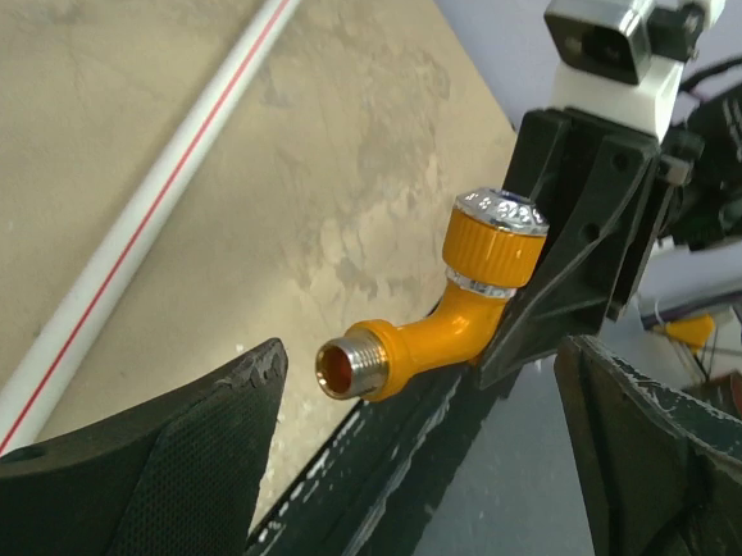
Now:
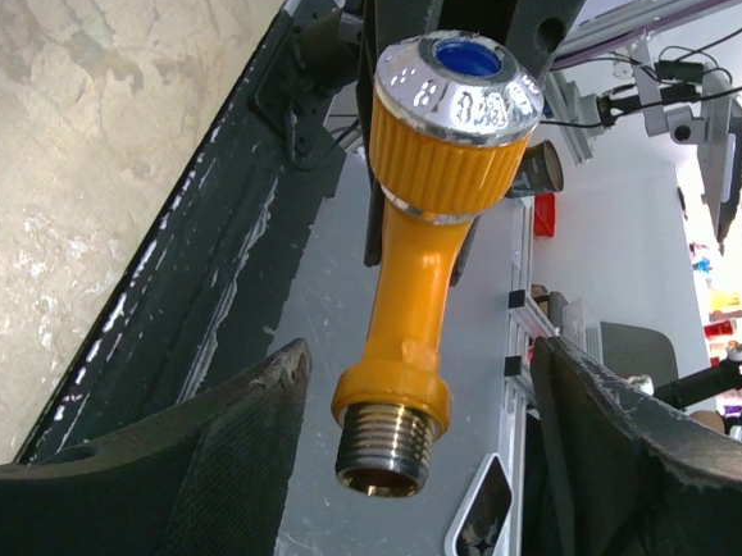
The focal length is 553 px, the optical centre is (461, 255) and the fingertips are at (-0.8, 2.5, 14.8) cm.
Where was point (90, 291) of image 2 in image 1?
[306, 442]
